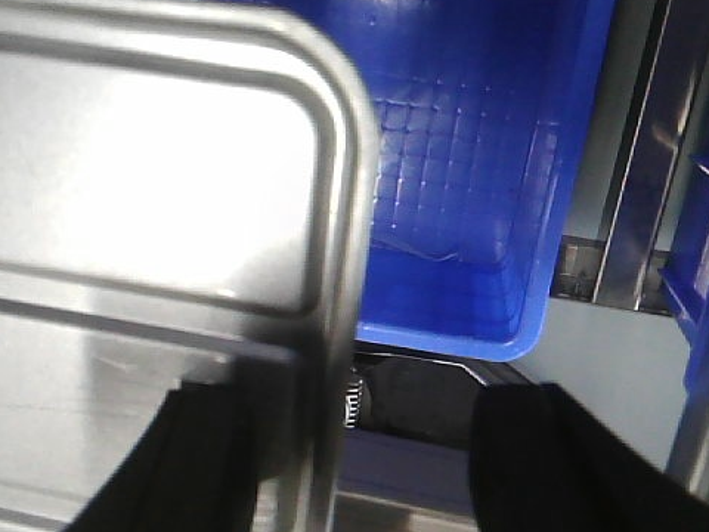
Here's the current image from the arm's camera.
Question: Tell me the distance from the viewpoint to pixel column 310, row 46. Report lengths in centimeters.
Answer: Its depth is about 10.3 cm.

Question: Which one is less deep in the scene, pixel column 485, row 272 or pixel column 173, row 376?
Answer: That would be pixel column 173, row 376.

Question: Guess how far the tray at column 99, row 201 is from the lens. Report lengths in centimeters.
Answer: It's 11.7 cm away.

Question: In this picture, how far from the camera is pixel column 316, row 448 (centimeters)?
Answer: Maybe 12.3 cm.

